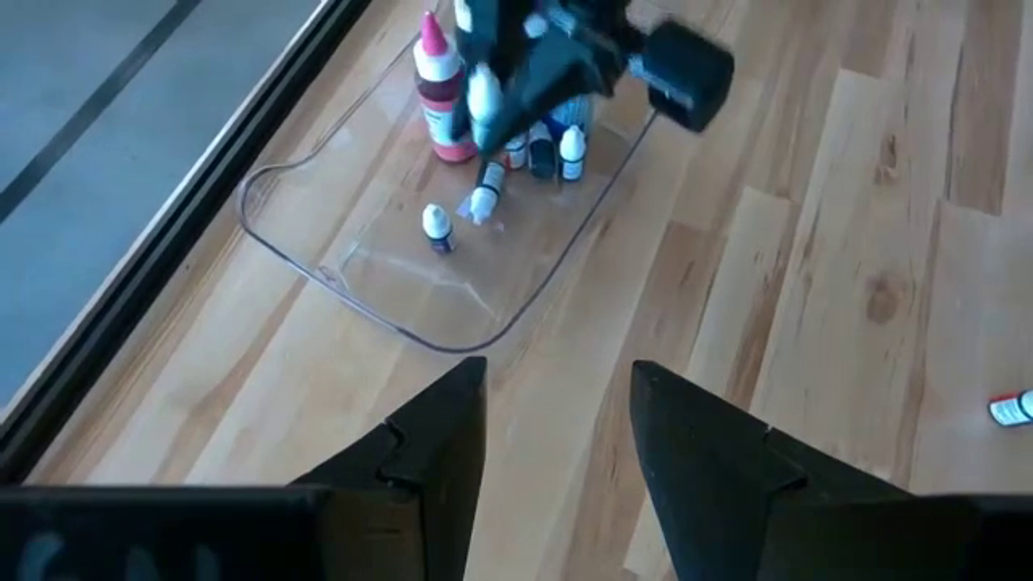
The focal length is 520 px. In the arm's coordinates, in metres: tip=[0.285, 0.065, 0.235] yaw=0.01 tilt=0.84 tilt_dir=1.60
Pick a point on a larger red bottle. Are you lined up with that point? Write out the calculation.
Larger red bottle: at (439, 65)
Going straight down, the gripper lands at: (547, 507)
Error right in the picture ~ -0.062 m
Error up in the picture ~ 0.241 m
Picture right, in the arm's axes = (cos(yaw), sin(yaw)) = (cos(0.01), sin(0.01)) = (1.000, 0.010)
Picture up, in the arm's axes = (-sin(yaw), cos(yaw)) = (-0.010, 1.000)
Move = error right * picture right + error up * picture up = -0.062 * (1.000, 0.010) + 0.241 * (-0.010, 1.000) = (-0.064, 0.240) m
Target = tip + move = (0.285, 0.065) + (-0.064, 0.240) = (0.221, 0.305) m
Length of the move = sqrt((-0.064)**2 + 0.240**2) = 0.248 m
Lined up (within 0.02 m)? 0.248 >= 0.02, so no
